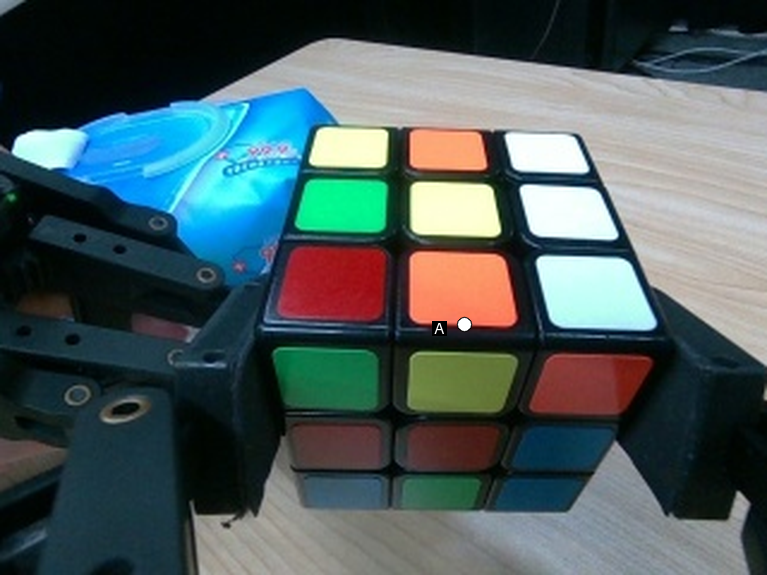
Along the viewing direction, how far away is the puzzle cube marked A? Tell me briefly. 73 mm.
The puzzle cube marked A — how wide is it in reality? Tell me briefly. Approximately 57 mm.
